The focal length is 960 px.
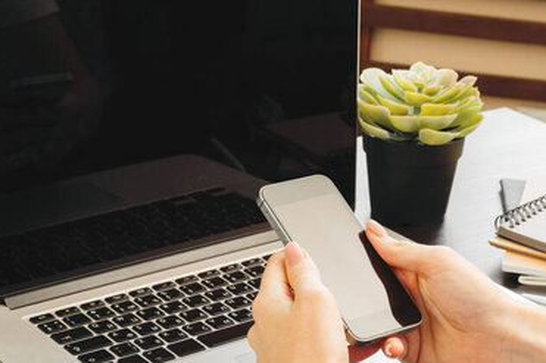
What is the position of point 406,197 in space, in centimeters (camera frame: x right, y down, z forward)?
(16, 2, 116)

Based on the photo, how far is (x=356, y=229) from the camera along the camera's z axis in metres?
0.92

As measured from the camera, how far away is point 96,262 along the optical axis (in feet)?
3.23

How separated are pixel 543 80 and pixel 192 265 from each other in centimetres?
190

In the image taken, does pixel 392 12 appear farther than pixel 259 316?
Yes

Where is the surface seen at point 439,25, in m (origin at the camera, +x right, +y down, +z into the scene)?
(0.47, -0.44, 2.71)

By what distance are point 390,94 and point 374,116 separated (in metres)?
0.04

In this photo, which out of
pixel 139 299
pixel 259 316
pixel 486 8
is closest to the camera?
pixel 259 316

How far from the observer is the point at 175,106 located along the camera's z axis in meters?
1.00

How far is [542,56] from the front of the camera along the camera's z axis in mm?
2673

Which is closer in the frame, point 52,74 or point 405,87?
point 52,74

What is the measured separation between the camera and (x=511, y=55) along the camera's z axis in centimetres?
270

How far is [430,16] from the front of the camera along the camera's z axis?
2702 millimetres

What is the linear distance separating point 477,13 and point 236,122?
1810 mm

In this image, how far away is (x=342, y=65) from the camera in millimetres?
1082

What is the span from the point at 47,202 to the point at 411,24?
76.1 inches

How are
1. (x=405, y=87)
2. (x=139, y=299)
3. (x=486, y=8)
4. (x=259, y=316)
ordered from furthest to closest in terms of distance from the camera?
(x=486, y=8) → (x=405, y=87) → (x=139, y=299) → (x=259, y=316)

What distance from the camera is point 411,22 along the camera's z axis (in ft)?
8.92

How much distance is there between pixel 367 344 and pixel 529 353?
140 millimetres

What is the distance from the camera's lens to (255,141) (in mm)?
1058

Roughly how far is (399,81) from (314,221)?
0.30 m

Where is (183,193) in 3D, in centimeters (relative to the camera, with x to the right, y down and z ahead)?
(-9, 1, 102)
